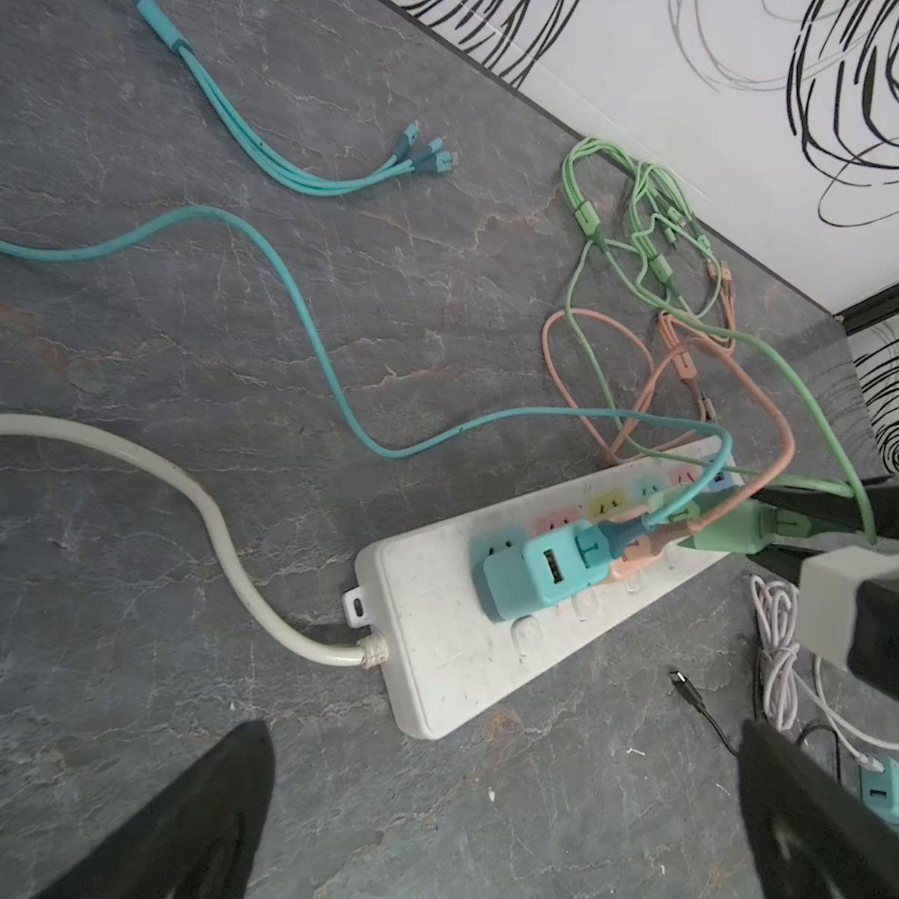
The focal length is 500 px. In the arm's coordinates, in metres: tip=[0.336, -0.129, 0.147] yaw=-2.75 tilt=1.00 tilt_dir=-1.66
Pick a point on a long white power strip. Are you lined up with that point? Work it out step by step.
Long white power strip: pixel (463, 657)
Going straight down, the gripper lands at: (302, 702)
Offset right in the image ≈ 0.055 m
Offset up in the image ≈ 0.015 m
Image right, in the arm's axes = (cos(yaw), sin(yaw)) = (cos(-2.75), sin(-2.75)) = (-0.924, -0.382)
Image up, in the arm's axes = (-sin(yaw), cos(yaw)) = (0.382, -0.924)
Move = offset right × image right + offset up × image up = 0.055 × (-0.924, -0.382) + 0.015 × (0.382, -0.924) = (-0.045, -0.035) m
Target = tip + move = (0.336, -0.129) + (-0.045, -0.035) = (0.291, -0.164) m
Length of the move = √((-0.045)² + (-0.035)²) = 0.057 m
Lined up (within 0.02 m)? 0.057 ≥ 0.02, so no
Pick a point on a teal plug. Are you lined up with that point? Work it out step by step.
Teal plug: pixel (528, 578)
Going straight down, the gripper lands at: (302, 702)
Offset right in the image ≈ 0.063 m
Offset up in the image ≈ 0.042 m
Image right, in the arm's axes = (cos(yaw), sin(yaw)) = (cos(-2.75), sin(-2.75)) = (-0.924, -0.382)
Image up, in the arm's axes = (-sin(yaw), cos(yaw)) = (0.382, -0.924)
Move = offset right × image right + offset up × image up = 0.063 × (-0.924, -0.382) + 0.042 × (0.382, -0.924) = (-0.042, -0.063) m
Target = tip + move = (0.336, -0.129) + (-0.042, -0.063) = (0.294, -0.192) m
Length of the move = √((-0.042)² + (-0.063)²) = 0.076 m
Lined up (within 0.02 m)? 0.076 ≥ 0.02, so no
